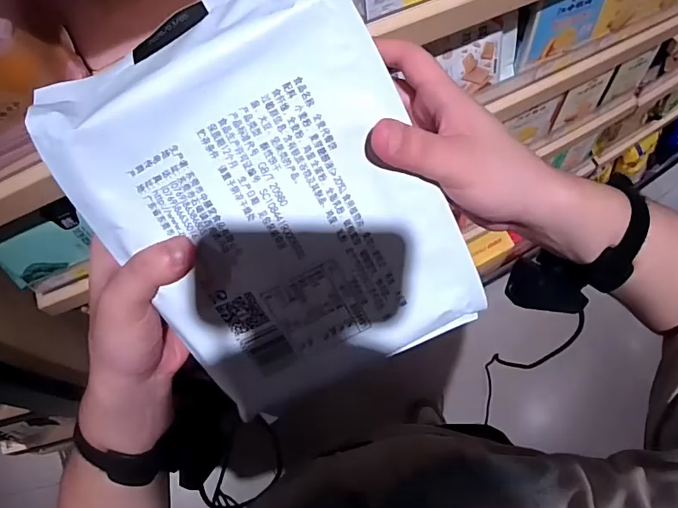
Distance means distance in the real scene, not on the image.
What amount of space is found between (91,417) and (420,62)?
0.31m

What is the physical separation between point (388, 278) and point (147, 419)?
0.610ft

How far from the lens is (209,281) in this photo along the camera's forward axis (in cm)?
28.2

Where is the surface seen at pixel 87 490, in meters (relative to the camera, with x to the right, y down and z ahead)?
(-0.184, 0.191, 0.344)

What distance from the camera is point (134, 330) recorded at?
0.27 metres

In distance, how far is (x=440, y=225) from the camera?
292 mm

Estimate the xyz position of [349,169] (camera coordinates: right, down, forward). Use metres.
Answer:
(0.005, -0.043, 0.269)

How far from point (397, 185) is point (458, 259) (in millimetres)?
61

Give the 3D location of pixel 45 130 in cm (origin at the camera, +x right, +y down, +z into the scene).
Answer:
(-15.0, -5.9, 23.5)

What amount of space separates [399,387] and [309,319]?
111.0cm

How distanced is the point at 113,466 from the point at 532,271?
0.33 metres

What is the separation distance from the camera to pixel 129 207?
0.26 m

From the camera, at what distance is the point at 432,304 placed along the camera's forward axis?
0.31 m

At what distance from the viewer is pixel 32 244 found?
0.58 m

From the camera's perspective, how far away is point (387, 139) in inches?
9.52

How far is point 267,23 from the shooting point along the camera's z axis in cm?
22.6

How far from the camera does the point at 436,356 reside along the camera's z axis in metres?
1.45
